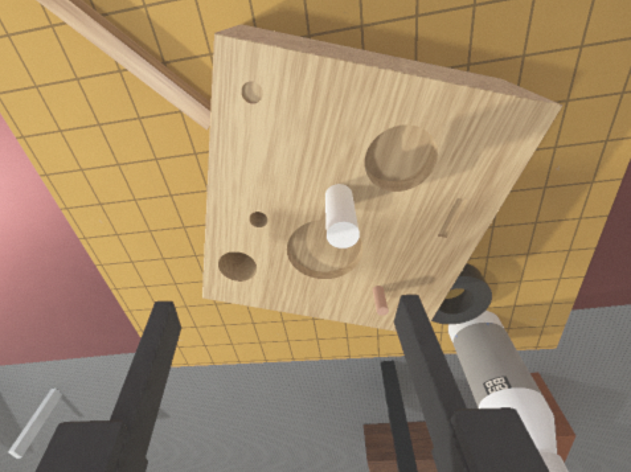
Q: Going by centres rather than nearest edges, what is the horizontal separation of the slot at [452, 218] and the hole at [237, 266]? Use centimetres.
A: 14.0 centimetres.
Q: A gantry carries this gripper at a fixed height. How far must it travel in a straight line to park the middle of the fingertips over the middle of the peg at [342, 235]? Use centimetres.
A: 2.9 centimetres.
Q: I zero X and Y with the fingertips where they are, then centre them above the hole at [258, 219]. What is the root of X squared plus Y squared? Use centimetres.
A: 2.4 centimetres.
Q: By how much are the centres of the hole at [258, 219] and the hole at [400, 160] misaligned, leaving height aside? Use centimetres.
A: 9.0 centimetres.
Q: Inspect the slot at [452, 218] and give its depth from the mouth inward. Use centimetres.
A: 0.3 centimetres.
